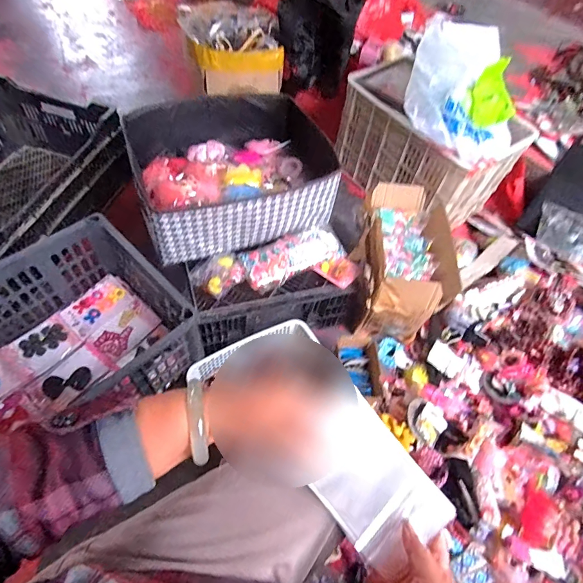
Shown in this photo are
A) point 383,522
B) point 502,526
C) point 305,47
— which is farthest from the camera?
point 305,47

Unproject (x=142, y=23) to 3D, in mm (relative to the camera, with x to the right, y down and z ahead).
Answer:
(-723, -1301, 1837)

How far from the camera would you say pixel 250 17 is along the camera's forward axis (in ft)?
4.452

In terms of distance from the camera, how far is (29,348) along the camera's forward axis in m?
0.817

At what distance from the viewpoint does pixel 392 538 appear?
35.0 centimetres

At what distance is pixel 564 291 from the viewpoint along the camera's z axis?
1.025 meters

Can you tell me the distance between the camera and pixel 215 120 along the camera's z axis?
925 millimetres

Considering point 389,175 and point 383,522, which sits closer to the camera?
point 383,522

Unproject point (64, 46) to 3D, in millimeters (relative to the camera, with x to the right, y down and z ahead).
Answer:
(-984, -1062, 1645)

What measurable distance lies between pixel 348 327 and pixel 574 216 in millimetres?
835

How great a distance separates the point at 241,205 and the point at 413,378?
0.581 m

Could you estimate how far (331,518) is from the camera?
37.3 cm

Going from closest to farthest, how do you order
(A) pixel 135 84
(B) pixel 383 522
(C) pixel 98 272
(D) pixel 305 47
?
(B) pixel 383 522, (C) pixel 98 272, (D) pixel 305 47, (A) pixel 135 84

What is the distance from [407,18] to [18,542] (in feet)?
6.650

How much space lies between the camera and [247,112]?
37.60 inches

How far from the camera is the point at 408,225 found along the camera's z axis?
960 mm

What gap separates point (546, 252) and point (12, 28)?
2347 mm

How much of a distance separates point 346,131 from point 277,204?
2.168ft

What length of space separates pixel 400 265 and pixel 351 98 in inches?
25.06

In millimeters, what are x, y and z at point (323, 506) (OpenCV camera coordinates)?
(32, 212, 369)

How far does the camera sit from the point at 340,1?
4.207 ft

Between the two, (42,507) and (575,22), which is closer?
(42,507)

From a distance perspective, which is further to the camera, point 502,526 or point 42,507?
point 502,526
